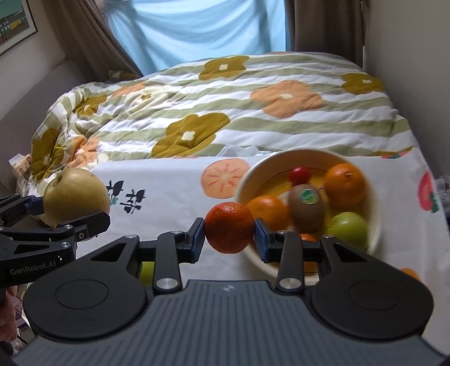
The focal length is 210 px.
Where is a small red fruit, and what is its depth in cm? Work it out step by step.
Position in the image: (299, 174)
Endpoints: (288, 178), (310, 173)
Apparent size = sqrt((310 - 288)**2 + (178 - 173)**2) = 23 px
Real size ~ 3.3 cm
Depth = focal length * real size / apparent size = 210 * 3.3 / 23 = 30.1 cm
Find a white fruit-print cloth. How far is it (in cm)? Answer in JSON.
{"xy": [174, 180], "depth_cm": 36.2}
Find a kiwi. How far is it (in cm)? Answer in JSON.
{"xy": [306, 208], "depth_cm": 23.5}
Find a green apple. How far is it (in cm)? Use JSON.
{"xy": [347, 228], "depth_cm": 19.6}
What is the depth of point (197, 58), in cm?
141.0
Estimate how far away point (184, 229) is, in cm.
29.6
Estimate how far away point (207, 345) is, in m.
0.04
